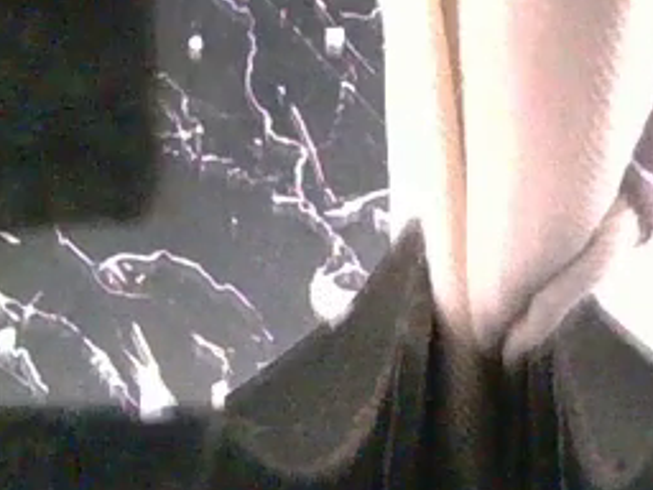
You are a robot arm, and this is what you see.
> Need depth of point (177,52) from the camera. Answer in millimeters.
Looks like 354 millimeters.
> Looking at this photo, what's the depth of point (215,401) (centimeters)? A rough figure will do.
Roughly 39 centimeters from the viewpoint.
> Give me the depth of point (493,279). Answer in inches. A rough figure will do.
Roughly 4 inches.
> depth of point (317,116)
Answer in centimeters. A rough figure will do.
Roughly 35 centimeters.
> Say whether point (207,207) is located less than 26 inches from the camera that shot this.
yes
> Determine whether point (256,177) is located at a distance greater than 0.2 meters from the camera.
yes
